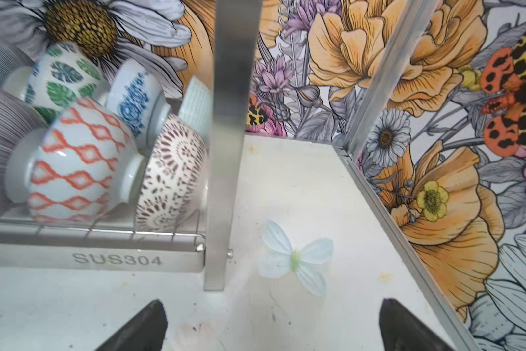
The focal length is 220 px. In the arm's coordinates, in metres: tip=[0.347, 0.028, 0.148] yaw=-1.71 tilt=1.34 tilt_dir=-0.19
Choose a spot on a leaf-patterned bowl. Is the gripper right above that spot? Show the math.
Leaf-patterned bowl: at (65, 78)
Where the gripper would land: below the image
Offset right in the image ≈ -0.231 m
Offset up in the image ≈ 0.226 m
Image right, in the arm's axes = (cos(yaw), sin(yaw)) = (cos(-1.71), sin(-1.71)) = (-0.139, -0.990)
Image up, in the arm's axes = (-sin(yaw), cos(yaw)) = (0.990, -0.139)
Move = offset right · image right + offset up · image up = -0.231 · (-0.139, -0.990) + 0.226 · (0.990, -0.139) = (0.256, 0.197) m
Goal = tip + move = (0.347, 0.028) + (0.256, 0.197) = (0.603, 0.225) m
Length of the move = √(0.256² + 0.197²) = 0.323 m
Lined up (within 0.02 m)? 0.323 ≥ 0.02, so no
